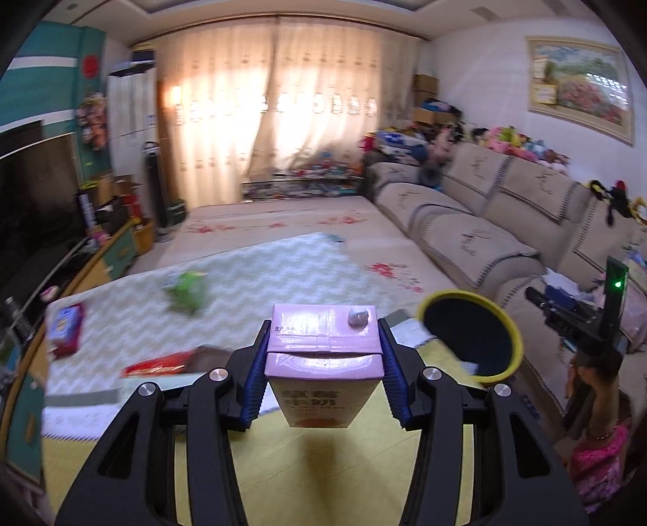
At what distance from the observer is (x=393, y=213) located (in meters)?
1.87

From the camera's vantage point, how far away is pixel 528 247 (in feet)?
3.53

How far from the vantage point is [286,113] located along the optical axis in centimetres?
230.5

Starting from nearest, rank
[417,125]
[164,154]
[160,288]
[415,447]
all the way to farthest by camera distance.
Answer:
1. [415,447]
2. [160,288]
3. [164,154]
4. [417,125]

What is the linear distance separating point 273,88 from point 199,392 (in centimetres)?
284.2

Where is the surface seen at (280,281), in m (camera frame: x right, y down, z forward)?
(-0.067, 0.025, 0.412)

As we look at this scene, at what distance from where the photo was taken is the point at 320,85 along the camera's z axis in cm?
217.5

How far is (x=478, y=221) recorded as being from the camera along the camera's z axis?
4.405 ft

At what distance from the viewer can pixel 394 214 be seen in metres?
1.86

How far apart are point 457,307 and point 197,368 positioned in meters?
0.49

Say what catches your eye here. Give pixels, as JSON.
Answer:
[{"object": "framed painting", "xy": [582, 85]}, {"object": "dark television", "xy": [37, 202]}]

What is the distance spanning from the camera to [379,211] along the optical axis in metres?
2.19

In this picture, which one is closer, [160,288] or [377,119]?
[160,288]

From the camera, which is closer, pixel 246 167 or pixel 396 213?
pixel 396 213

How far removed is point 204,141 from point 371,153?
178.5cm

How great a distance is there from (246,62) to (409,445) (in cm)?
297.8

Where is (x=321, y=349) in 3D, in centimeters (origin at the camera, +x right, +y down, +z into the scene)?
(0.0, 3.1, 9.0)

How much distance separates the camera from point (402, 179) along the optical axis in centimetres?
201.3
